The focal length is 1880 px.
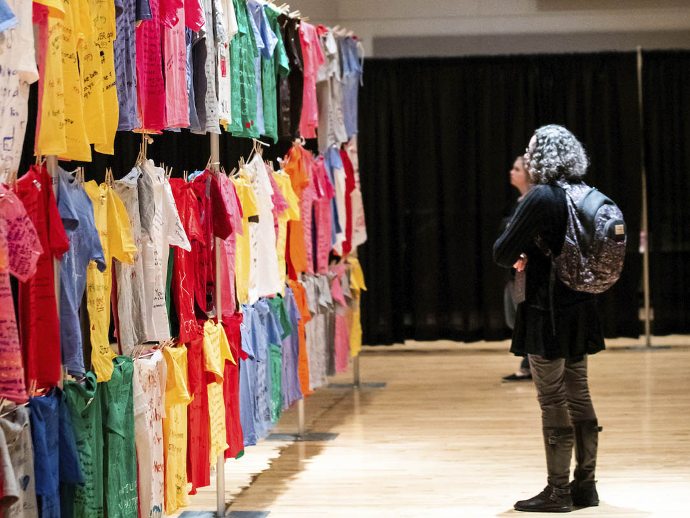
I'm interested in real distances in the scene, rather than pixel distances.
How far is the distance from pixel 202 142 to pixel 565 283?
8.56 meters

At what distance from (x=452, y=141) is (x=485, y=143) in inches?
11.7

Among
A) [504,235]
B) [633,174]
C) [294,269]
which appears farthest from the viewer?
[633,174]

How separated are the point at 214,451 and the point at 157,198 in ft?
4.51

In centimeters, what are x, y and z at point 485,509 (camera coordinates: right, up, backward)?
(58, -103, -772)

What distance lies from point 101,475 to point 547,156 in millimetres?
2686

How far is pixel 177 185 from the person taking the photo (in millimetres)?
6855

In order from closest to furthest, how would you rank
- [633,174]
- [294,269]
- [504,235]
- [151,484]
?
[151,484] → [504,235] → [294,269] → [633,174]

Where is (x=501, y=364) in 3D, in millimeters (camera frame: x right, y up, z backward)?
(1283, -865, -15369)

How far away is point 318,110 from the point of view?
11.3m

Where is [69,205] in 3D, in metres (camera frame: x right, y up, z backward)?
(-0.73, 0.14, -4.98)

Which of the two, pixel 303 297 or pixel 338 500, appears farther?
pixel 303 297

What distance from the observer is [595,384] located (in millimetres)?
13287

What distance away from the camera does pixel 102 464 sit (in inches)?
216

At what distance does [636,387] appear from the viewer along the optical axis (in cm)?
1299

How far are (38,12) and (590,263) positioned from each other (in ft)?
9.75

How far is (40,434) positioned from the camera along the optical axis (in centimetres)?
469

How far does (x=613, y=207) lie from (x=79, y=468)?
2.88 meters

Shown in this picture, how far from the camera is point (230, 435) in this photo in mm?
7833

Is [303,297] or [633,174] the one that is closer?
[303,297]

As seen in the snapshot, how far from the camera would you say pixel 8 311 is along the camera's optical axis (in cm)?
441

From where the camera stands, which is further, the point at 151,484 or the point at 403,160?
the point at 403,160

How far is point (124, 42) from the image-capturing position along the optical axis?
19.1 feet
